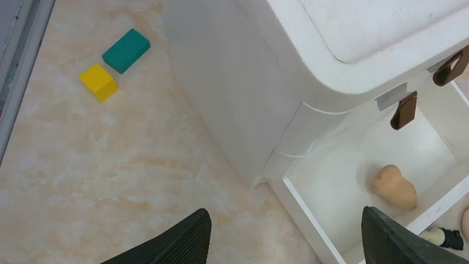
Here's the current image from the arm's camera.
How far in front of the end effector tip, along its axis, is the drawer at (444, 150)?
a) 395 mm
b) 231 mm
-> b) 231 mm
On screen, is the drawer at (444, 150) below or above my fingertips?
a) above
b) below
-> a) above
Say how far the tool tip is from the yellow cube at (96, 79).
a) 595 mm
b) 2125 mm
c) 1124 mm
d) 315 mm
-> d) 315 mm
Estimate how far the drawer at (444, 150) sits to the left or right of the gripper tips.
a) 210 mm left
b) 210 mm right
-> b) 210 mm right
